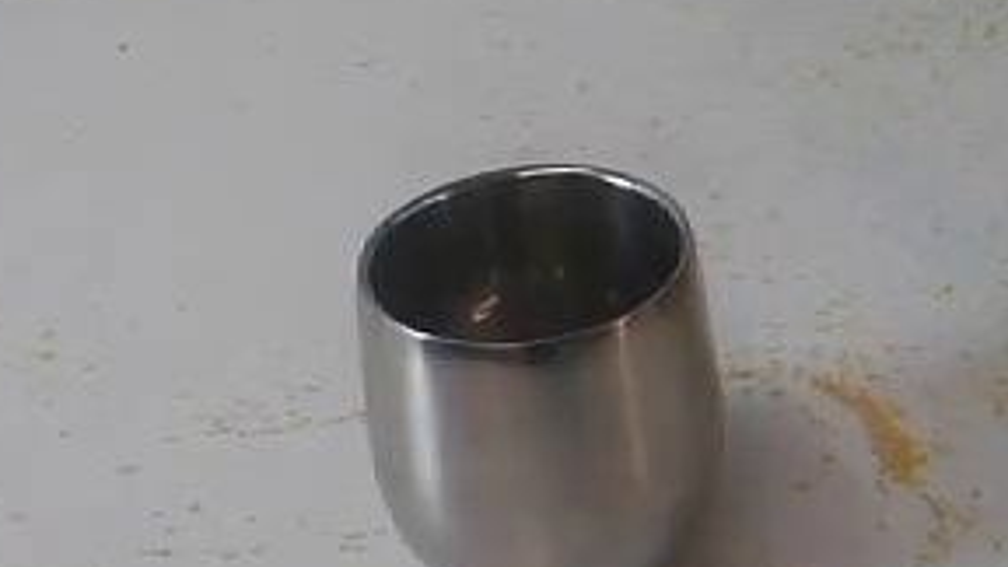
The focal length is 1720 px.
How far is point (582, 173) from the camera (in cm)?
35.2
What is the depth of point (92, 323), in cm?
47.1
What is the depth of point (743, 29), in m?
0.567
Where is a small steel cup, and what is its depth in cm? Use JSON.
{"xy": [533, 309], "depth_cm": 36.7}
